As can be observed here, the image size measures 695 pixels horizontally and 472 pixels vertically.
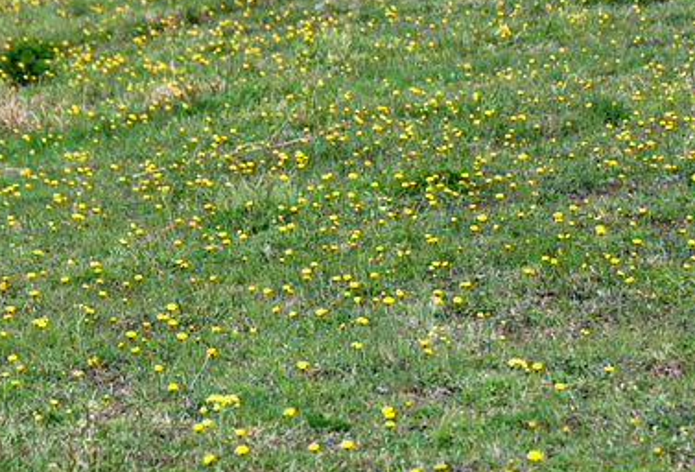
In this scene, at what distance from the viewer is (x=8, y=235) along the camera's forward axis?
9015 mm

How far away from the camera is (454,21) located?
14.0m

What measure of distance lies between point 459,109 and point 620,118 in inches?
70.3

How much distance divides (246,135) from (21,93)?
3582 millimetres

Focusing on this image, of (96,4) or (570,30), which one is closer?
(570,30)

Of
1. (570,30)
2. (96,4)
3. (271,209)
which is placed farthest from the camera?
(96,4)

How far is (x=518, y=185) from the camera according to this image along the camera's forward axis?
914 centimetres

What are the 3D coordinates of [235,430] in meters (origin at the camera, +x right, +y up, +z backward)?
(-0.64, -1.10, -5.44)

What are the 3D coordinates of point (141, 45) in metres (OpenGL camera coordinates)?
(-3.03, 2.80, -14.33)

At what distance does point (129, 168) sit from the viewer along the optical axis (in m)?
10.5

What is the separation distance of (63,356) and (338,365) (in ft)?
6.25

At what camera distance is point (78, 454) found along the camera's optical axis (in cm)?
517

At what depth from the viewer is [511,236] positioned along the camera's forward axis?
8.15m

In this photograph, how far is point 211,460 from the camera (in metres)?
5.14

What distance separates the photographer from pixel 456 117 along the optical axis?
10940 millimetres

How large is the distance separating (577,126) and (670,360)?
194 inches

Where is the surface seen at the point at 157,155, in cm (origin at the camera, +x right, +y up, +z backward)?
(-210, 88, -1073)

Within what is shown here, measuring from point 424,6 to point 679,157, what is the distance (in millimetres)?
6353

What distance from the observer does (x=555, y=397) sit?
221 inches

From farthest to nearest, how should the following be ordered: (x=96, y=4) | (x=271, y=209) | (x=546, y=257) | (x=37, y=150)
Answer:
(x=96, y=4)
(x=37, y=150)
(x=271, y=209)
(x=546, y=257)

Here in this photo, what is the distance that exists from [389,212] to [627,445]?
13.7 feet

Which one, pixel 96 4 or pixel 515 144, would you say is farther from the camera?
pixel 96 4

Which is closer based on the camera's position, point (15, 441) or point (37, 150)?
point (15, 441)
